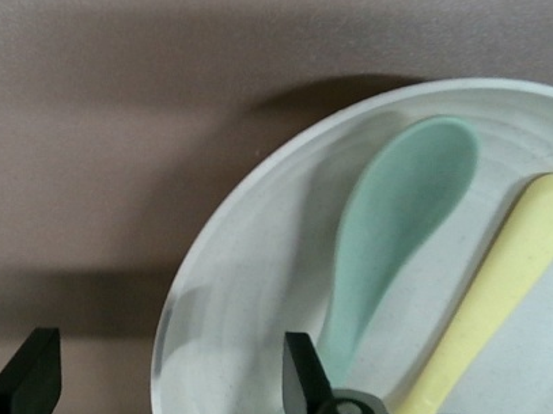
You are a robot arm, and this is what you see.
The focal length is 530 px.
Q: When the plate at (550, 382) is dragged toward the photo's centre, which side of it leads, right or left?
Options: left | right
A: left
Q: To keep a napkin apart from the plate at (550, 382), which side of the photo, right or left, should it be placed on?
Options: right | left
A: left
